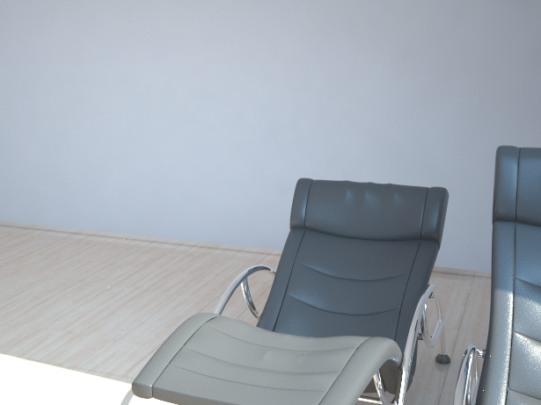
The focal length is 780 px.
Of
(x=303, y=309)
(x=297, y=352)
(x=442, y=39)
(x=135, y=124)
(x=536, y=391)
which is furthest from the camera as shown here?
(x=135, y=124)

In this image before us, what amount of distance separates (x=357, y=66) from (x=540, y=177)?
8.86 feet

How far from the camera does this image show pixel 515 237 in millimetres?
3072

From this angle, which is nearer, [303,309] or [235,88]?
[303,309]

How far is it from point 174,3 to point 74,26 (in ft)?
2.99

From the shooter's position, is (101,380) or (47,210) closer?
(101,380)

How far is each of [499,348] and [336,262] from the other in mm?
1050

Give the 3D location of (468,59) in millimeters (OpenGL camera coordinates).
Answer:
(1306, 951, -5266)

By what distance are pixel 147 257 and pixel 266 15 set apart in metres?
2.01

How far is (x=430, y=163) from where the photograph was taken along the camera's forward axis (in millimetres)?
5489

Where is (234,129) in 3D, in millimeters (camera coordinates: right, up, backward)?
(-274, 554, -5898)

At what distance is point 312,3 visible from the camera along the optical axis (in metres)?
5.51

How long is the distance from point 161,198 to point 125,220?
15.8 inches

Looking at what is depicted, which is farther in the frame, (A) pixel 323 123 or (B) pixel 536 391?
(A) pixel 323 123

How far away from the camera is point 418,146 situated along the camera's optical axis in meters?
5.49

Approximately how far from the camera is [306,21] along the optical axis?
555 centimetres

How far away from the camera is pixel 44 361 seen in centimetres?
403

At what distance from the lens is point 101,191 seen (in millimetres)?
6387

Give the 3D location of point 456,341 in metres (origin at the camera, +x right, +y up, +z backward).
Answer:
(1.02, -0.77, -4.41)

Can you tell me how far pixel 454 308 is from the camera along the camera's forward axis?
4912 millimetres

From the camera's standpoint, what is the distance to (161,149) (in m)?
6.13

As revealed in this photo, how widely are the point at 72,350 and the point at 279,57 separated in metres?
2.64

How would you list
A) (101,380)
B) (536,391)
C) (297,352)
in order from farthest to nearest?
(101,380), (536,391), (297,352)
